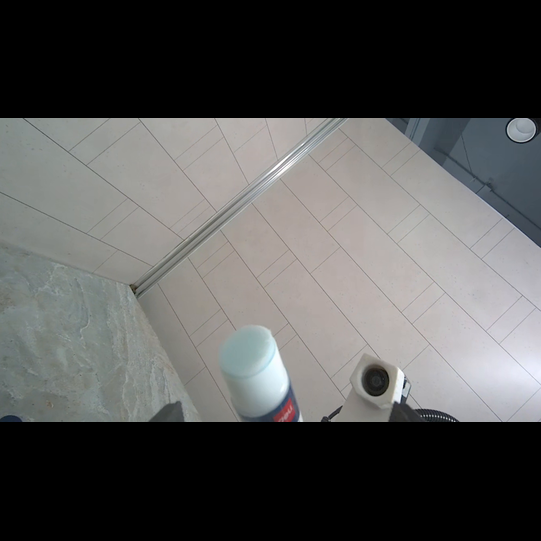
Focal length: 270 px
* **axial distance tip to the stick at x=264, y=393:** 1.0 centimeters
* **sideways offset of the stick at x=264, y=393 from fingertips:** left 0.8 centimeters
